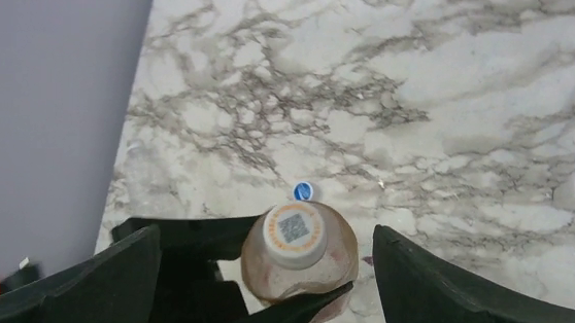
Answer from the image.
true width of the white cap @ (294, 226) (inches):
1.1
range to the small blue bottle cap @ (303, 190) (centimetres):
50.4
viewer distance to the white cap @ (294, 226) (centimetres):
19.0
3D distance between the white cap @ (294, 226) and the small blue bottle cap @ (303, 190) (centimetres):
31.5
